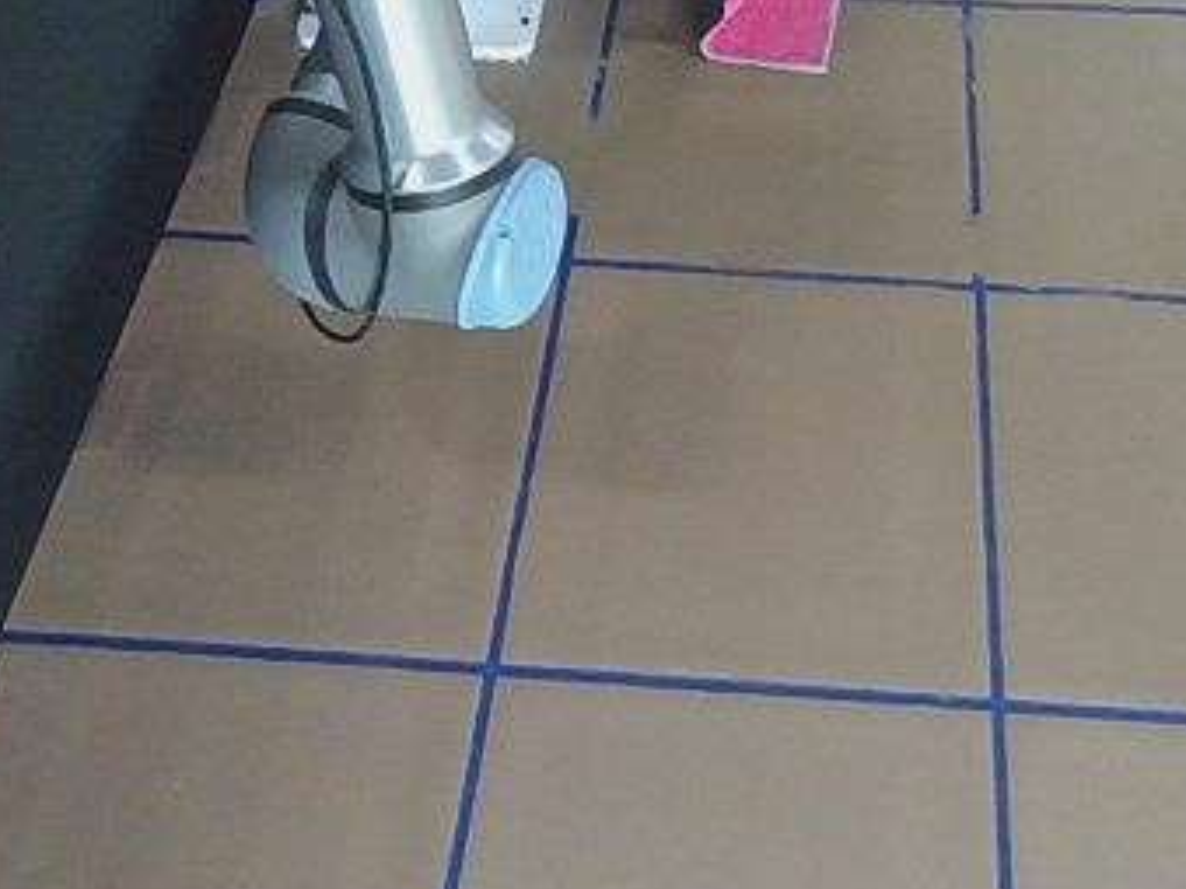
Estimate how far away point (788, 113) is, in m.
1.376
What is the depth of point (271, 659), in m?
1.033
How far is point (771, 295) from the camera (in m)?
1.235
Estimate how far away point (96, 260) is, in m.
1.332
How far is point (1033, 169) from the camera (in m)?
1.334
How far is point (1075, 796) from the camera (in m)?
0.974
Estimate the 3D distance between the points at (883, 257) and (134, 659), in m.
0.745
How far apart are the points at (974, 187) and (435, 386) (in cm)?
56.9
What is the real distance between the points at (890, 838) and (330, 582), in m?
0.492
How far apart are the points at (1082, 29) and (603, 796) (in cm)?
96.6
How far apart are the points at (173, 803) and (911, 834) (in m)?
0.552
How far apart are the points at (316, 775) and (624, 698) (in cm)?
23.8
